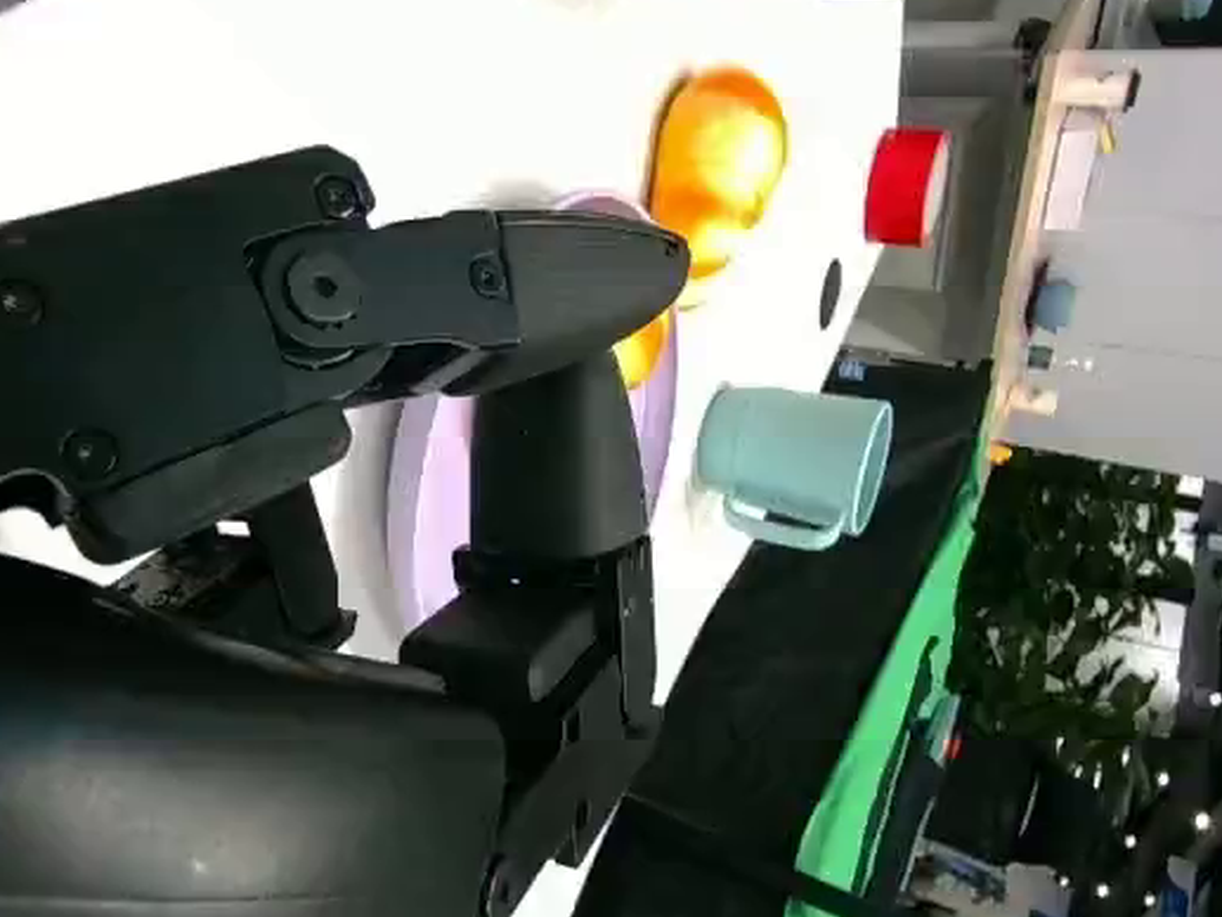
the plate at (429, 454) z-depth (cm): 27
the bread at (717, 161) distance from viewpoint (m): 0.40
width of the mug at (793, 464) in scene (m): 0.12
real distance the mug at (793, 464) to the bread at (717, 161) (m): 0.19
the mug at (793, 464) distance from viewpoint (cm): 52
